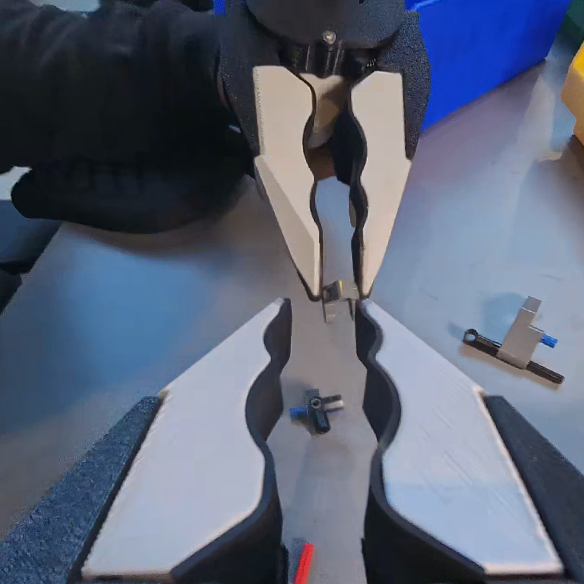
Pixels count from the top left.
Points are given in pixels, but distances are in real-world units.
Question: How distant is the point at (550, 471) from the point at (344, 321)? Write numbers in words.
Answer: nineteen centimetres

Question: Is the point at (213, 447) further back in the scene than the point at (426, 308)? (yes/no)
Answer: no

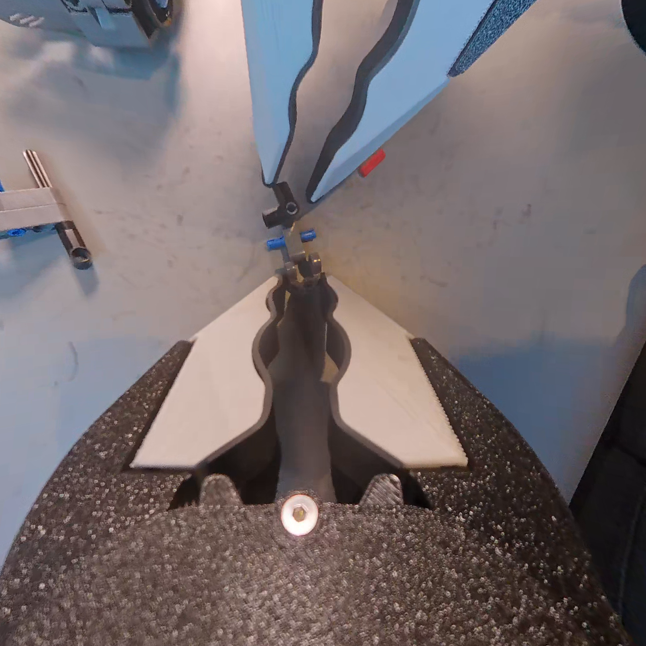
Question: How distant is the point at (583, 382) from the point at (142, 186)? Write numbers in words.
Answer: twenty-six centimetres

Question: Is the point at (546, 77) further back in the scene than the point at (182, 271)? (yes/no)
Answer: yes

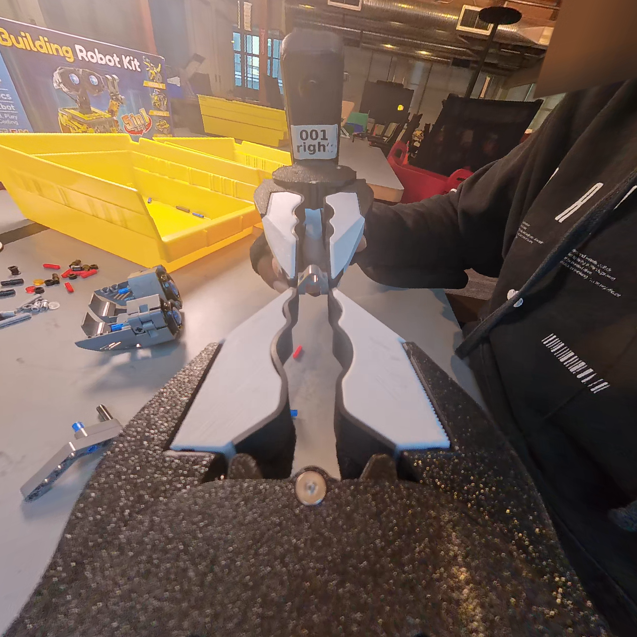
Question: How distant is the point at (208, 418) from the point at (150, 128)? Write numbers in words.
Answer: seventy-six centimetres

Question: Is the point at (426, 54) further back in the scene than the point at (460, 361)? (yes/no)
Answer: yes

